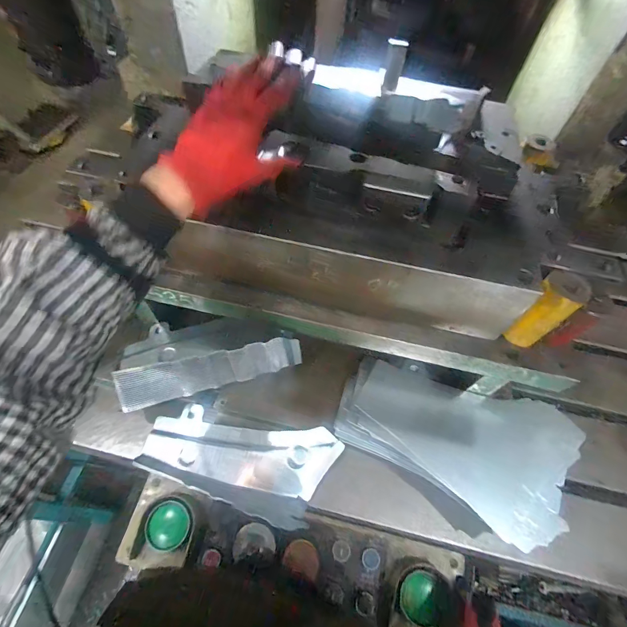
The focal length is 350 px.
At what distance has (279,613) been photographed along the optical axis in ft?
1.709

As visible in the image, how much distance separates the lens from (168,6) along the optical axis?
30.42 inches

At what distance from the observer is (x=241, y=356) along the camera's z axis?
0.541 metres

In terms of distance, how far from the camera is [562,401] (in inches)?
27.92

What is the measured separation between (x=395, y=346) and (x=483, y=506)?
272 millimetres

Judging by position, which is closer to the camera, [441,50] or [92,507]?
[92,507]

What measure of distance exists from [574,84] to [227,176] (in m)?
0.896

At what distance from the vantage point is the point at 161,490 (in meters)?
0.608

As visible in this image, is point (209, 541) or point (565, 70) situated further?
point (565, 70)

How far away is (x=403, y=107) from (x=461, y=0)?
124.1 centimetres

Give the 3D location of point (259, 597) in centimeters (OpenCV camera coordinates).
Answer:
(-8.2, 43.2, 52.9)

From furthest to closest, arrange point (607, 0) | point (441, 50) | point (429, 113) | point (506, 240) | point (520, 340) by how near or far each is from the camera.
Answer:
1. point (441, 50)
2. point (607, 0)
3. point (520, 340)
4. point (506, 240)
5. point (429, 113)

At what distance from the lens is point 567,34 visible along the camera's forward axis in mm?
861

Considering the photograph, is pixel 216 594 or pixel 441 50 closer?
pixel 216 594

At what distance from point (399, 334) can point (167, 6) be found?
0.885m

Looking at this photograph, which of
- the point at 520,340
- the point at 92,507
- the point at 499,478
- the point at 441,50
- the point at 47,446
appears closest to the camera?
the point at 47,446

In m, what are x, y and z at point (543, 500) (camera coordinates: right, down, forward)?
(0.333, 0.271, 0.503)

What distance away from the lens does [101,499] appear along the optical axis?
3.624 ft

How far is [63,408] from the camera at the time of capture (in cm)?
25.1

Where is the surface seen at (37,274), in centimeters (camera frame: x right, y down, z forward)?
(-19.5, -2.8, 24.6)

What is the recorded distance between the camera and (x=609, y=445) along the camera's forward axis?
2.155ft

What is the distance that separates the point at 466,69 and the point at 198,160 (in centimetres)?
139.4

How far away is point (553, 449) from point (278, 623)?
0.487 m
